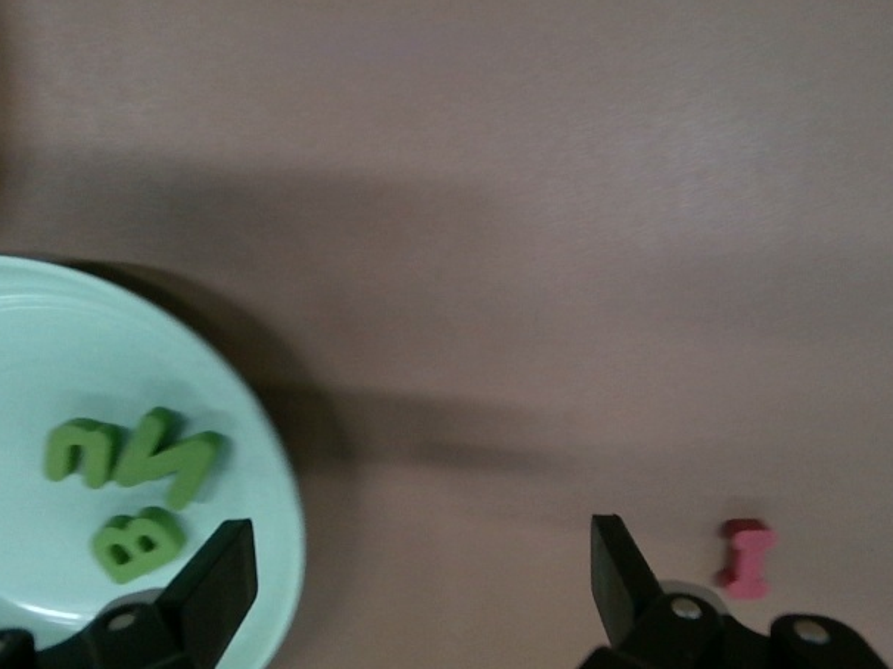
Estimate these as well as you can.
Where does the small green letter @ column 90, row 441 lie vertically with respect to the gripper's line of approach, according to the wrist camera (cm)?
Up 0.8 cm.
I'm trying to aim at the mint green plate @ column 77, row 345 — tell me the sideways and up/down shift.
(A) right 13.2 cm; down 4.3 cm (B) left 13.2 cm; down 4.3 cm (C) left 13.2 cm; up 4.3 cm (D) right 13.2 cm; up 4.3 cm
C
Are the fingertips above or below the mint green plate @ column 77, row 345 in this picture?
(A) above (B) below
B
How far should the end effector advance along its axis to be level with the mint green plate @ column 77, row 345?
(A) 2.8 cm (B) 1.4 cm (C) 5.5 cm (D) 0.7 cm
C
